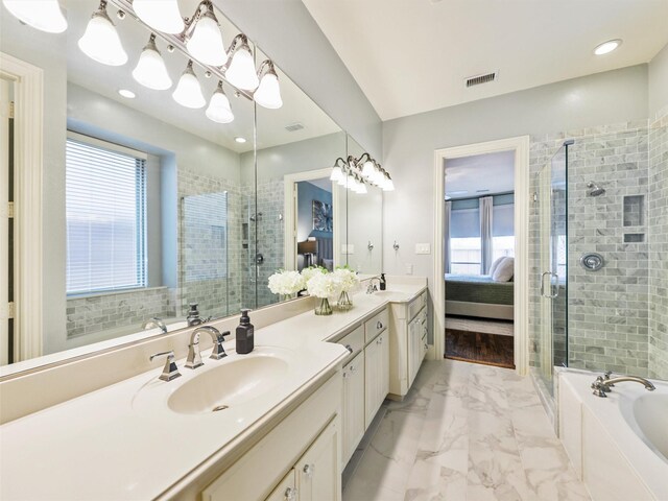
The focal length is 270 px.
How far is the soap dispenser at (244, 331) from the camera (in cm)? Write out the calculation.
Endpoints: (244, 309), (244, 354)
Physical span ≈ 17.4 cm
Span in pixels = 354 − 309 = 45 px
Depth = focal length × physical span / span in pixels = 270 × 17.4 / 45 = 104.4 cm
